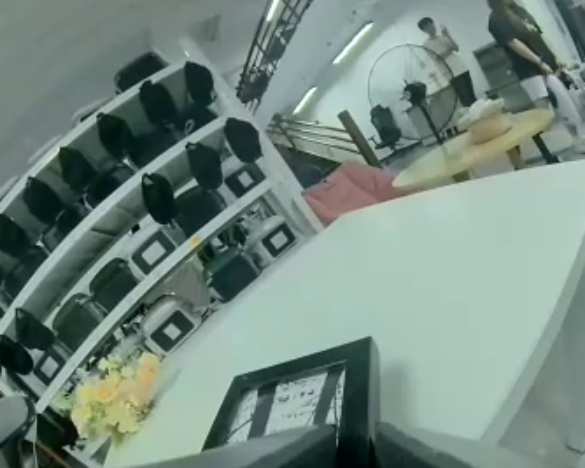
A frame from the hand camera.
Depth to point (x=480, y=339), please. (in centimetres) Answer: 12.1 centimetres
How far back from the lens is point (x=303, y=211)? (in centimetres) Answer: 155.2 centimetres
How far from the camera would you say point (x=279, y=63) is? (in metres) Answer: 4.869 metres
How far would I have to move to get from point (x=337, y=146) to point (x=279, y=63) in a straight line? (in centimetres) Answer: 191.6 centimetres
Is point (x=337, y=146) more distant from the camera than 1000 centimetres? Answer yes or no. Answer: no
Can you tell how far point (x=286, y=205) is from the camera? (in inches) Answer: 77.3 inches
